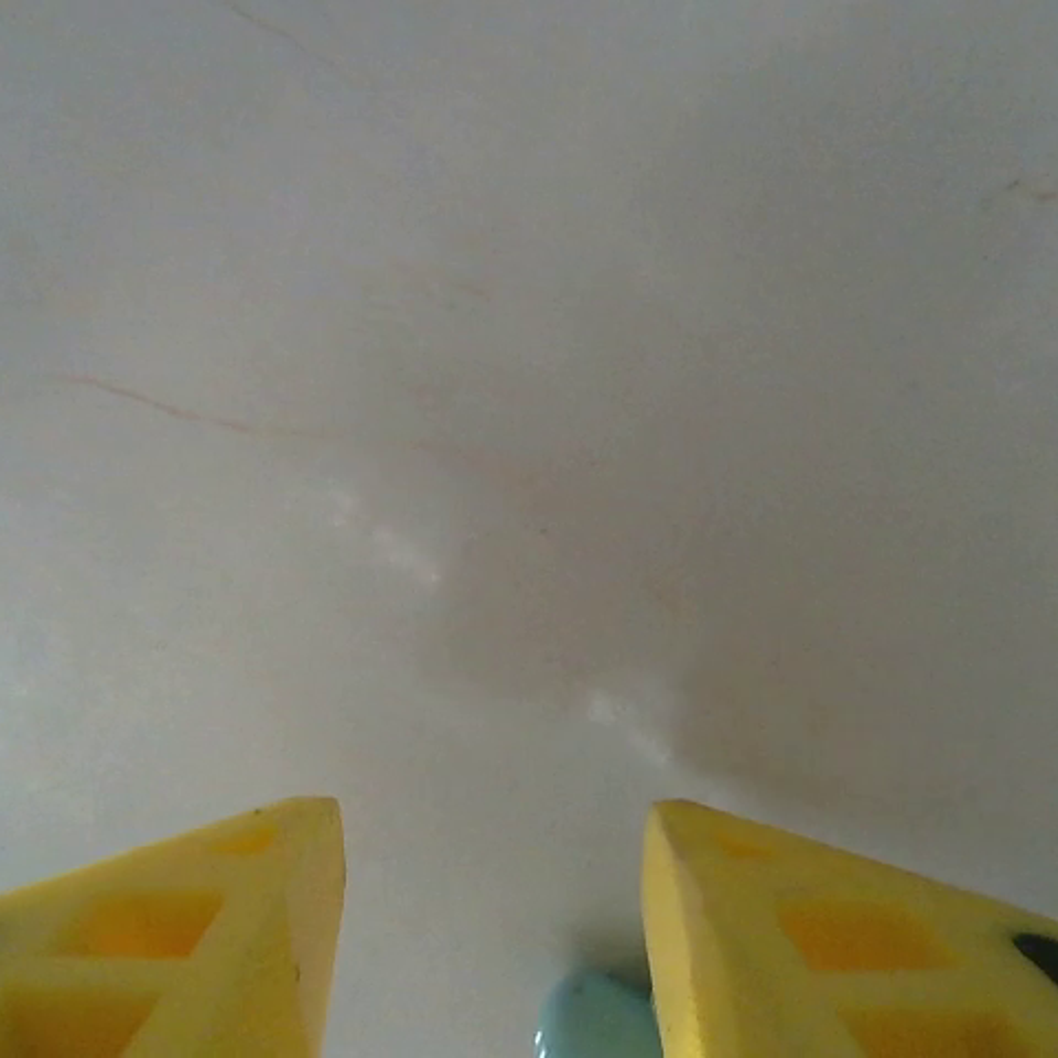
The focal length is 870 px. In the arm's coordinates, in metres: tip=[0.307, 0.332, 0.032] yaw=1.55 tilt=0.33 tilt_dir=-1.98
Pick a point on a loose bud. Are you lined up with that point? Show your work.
Loose bud: at (591, 1019)
Where the gripper would land: (530, 757)
Gap right in the picture ~ 0.011 m
Gap up in the picture ~ -0.035 m
Picture right, in the arm's axes = (cos(yaw), sin(yaw)) = (cos(1.55), sin(1.55)) = (0.021, 1.000)
Picture up, in the arm's axes = (-sin(yaw), cos(yaw)) = (-1.000, 0.021)
Move = gap right * picture right + gap up * picture up = 0.011 * (0.021, 1.000) + (-0.035) * (-1.000, 0.021) = (0.035, 0.010) m
Goal = tip + move = (0.307, 0.332) + (0.035, 0.010) = (0.342, 0.342) m
Length of the move = sqrt(0.035**2 + 0.010**2) = 0.036 m
Lined up (within 0.02 m)? 0.036 >= 0.02, so no
